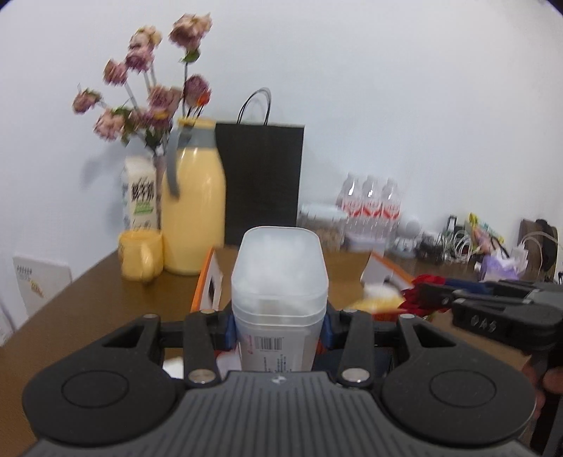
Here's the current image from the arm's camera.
Prompt: I want to know how far the translucent plastic container seen at (x=279, y=302) is from the point at (x=361, y=119).
Response: approx. 74.2 cm

Prompt: Roughly how far is the point at (x=343, y=65) from the point at (x=174, y=203) in the actual scene?
Response: approx. 61.8 cm

Prompt: depth of the point at (x=343, y=65) relative to the translucent plastic container seen at (x=279, y=302), how much more
Response: approx. 55.2 cm

Prompt: From the viewpoint of this shot, is the point at (x=361, y=119) under 30 cm away? Return a boolean.
Response: false

Prompt: At what distance from the camera does the point at (x=174, y=203) appear?
Response: approx. 47.4 cm

Prompt: Distance, the point at (x=265, y=60) to the point at (x=406, y=201)?
Response: approx. 61.1 cm

Prompt: Report the point-to-point distance between the point at (x=316, y=280) and the point at (x=274, y=404).
Response: approx. 6.2 cm

